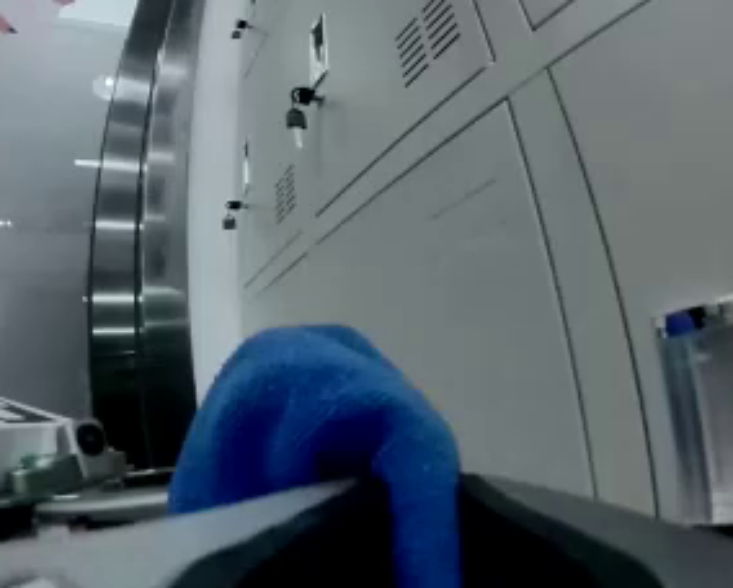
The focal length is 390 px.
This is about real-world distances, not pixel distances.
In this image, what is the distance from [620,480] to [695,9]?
0.237 metres

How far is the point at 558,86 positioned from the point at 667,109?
0.215 ft

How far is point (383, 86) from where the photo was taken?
333 mm

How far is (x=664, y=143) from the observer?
14.0 centimetres

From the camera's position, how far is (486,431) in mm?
234

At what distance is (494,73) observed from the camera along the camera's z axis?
225 millimetres

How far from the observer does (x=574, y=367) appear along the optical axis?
0.184m

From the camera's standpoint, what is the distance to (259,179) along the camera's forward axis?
0.632 meters

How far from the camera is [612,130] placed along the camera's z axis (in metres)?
0.162

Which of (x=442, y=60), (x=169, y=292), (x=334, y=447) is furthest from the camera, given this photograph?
(x=169, y=292)

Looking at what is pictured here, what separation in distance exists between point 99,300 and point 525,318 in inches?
31.52

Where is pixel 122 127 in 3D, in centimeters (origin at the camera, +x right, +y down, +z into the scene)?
(-55.7, -36.6, 78.5)

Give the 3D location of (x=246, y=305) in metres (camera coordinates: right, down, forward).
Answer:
(-0.210, 0.021, 0.681)

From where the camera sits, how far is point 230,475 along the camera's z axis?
10.0 centimetres

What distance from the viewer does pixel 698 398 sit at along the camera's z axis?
0.429 feet

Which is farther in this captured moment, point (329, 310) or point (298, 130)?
point (298, 130)

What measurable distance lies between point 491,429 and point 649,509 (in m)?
0.104

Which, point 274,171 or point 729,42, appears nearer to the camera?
point 729,42

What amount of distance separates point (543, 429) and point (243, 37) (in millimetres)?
1007

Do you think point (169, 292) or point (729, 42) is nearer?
point (729, 42)

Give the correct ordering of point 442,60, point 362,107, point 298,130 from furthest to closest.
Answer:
point 298,130 → point 362,107 → point 442,60

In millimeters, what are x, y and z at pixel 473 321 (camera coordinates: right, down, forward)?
(69, 18, 244)

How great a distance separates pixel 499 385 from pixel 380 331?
129 mm
